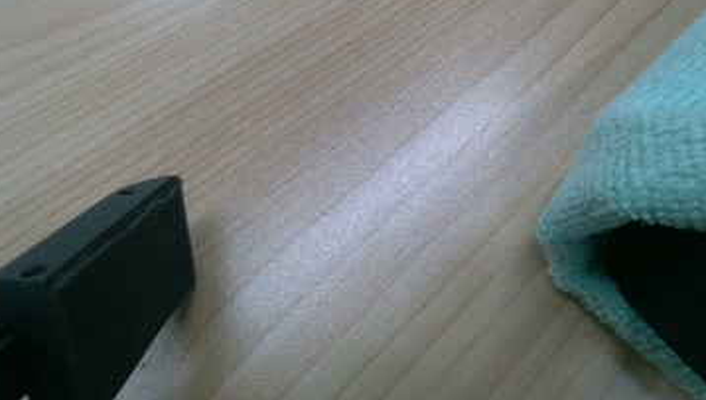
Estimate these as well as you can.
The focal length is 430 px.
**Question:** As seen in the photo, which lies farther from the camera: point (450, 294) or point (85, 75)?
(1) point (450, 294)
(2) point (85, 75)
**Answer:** 2

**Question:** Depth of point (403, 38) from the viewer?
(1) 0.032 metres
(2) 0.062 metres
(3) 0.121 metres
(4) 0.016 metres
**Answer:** 3

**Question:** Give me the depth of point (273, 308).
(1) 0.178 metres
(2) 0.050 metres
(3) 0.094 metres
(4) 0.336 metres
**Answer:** 3

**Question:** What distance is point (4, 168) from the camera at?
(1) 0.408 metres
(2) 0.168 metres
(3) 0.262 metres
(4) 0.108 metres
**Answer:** 4

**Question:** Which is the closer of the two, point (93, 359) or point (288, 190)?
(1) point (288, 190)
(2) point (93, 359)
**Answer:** 2

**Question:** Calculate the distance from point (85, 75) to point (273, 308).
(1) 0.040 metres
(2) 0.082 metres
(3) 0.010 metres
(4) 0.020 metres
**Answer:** 2

